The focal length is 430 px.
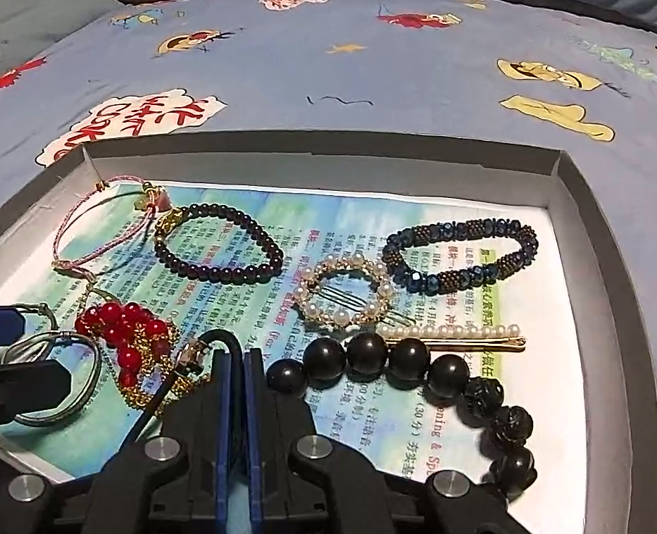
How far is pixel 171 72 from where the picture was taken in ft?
1.437

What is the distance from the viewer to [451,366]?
13.6 centimetres

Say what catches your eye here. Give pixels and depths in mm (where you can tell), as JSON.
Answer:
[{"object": "pearl hairpin", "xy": [450, 342], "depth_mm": 155}, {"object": "blue beaded bracelet", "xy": [450, 229]}, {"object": "pearl ring clip", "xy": [344, 291]}]

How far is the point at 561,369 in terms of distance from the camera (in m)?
0.141

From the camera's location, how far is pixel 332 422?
136 mm

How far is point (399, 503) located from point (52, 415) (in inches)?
5.10

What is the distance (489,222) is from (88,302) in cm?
19.4

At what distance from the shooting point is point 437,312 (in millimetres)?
169

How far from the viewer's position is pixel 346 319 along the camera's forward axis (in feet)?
0.541

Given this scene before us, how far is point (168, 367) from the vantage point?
6.00 inches

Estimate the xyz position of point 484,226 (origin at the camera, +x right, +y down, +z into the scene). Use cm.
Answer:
(7.5, -1.9, 19.8)

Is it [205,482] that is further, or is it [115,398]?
[115,398]

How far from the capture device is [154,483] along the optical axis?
0.067 metres

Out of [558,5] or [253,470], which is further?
[558,5]

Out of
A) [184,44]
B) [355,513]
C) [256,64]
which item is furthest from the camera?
[184,44]

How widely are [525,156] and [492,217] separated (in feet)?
0.115

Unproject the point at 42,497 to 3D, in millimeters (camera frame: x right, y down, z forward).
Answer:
(-46, 41, 55)

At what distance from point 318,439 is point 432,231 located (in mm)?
136
